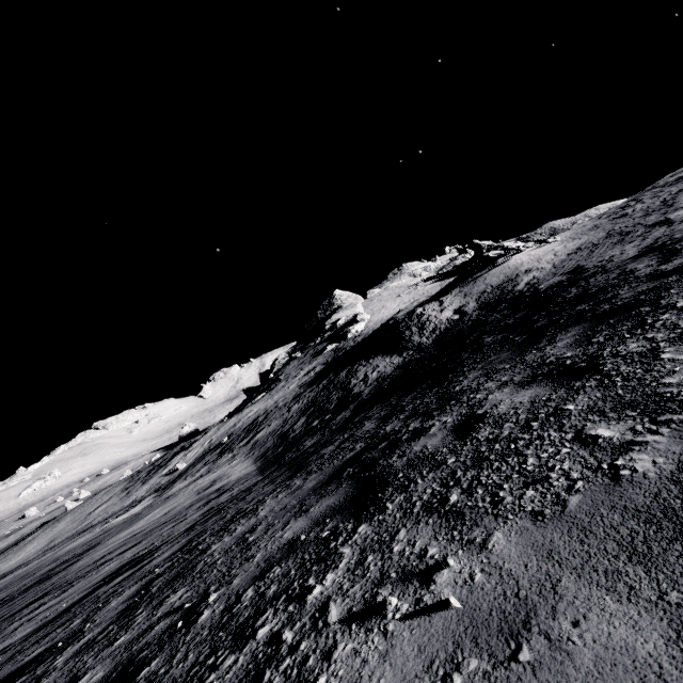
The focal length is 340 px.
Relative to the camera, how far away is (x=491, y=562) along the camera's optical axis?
51.8 inches

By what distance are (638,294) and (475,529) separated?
4.91 m

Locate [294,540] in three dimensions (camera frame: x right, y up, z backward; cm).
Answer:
(-39, -162, -278)

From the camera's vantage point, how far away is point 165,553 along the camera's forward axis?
5688 millimetres

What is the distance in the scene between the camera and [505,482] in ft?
6.00

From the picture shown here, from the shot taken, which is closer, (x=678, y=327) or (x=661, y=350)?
(x=661, y=350)

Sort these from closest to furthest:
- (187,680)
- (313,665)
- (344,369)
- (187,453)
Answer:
(313,665), (187,680), (344,369), (187,453)

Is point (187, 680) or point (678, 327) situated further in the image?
point (678, 327)

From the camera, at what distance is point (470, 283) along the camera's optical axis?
24984mm

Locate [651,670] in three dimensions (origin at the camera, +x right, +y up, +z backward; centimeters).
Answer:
(68, -72, -75)

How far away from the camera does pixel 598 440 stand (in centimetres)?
176

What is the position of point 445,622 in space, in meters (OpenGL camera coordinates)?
(0.35, -0.95, -1.16)

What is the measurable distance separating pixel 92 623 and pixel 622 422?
5220 mm

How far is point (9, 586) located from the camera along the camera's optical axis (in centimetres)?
1348

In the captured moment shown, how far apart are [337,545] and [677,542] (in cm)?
173

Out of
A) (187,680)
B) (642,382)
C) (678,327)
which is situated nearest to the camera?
(187,680)

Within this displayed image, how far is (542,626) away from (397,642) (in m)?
0.49

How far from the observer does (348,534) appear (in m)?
2.30

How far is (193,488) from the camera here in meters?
15.7

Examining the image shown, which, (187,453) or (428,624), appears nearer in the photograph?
(428,624)

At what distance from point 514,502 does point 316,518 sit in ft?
6.40

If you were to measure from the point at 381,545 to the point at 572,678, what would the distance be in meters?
1.17

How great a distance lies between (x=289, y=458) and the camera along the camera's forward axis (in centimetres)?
1126
